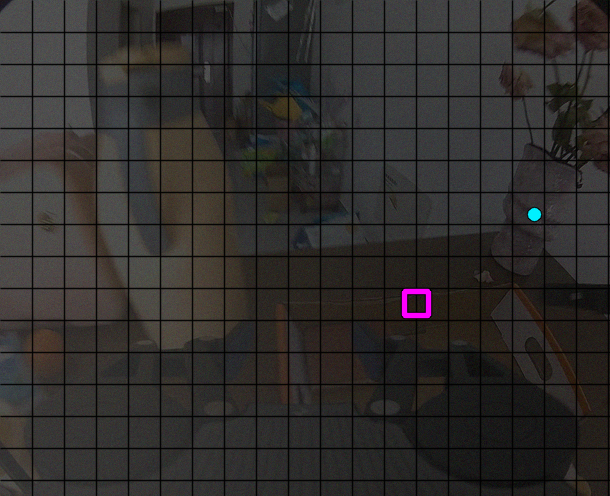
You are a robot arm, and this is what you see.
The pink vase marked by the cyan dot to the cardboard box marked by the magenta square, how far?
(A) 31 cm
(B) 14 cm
A
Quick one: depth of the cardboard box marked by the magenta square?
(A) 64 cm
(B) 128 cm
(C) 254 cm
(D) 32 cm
D
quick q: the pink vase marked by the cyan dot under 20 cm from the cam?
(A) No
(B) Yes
A
